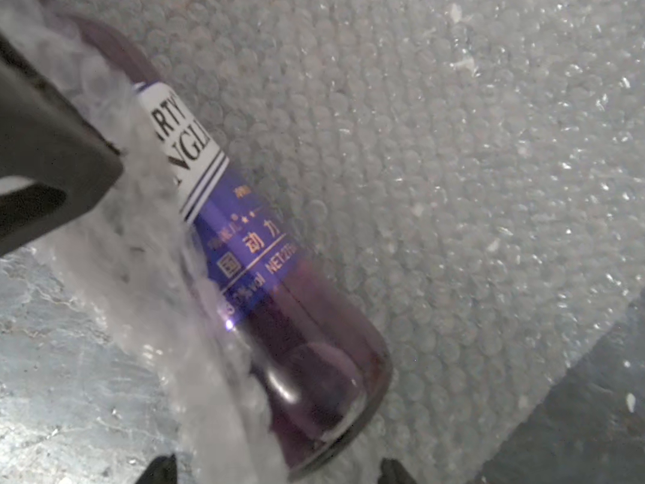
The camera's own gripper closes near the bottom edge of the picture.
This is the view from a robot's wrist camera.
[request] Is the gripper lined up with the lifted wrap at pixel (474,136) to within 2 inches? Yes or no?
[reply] No.
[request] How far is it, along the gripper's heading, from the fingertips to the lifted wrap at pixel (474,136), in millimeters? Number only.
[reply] 120
